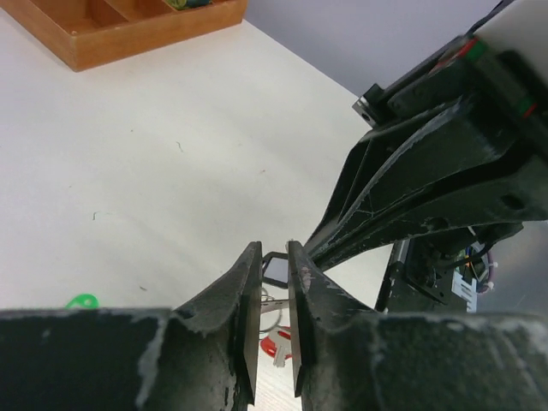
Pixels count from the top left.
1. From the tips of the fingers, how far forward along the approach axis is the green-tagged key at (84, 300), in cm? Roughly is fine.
4
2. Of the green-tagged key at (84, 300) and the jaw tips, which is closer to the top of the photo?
the jaw tips
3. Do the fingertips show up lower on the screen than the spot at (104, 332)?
no
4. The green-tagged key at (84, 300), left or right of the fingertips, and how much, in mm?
163 left
